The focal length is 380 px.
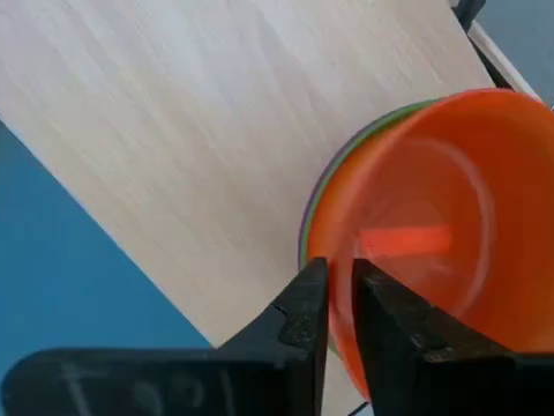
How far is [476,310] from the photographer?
0.17 metres

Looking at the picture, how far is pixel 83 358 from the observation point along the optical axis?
0.04 meters

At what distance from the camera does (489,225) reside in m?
0.17

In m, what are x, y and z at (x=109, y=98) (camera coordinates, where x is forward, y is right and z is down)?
(0.176, -0.077, -0.050)

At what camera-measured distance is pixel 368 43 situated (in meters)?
0.18

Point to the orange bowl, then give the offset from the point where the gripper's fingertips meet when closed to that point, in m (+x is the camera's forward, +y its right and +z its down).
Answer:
(474, 220), offset (0.058, 0.074, -0.013)

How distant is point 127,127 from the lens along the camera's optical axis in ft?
0.59

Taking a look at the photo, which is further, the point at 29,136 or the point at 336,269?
the point at 29,136

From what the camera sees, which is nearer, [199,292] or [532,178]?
[532,178]

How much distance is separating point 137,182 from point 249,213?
0.183ft

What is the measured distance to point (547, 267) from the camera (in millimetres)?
154

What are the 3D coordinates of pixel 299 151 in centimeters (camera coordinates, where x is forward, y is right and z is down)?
(18.9, 1.2, -2.8)

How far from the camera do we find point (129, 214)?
186 mm

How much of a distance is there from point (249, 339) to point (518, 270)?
151 millimetres

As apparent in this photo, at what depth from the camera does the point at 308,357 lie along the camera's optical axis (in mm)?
59

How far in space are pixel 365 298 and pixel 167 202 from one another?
0.13m

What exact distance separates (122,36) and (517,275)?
20.8 cm
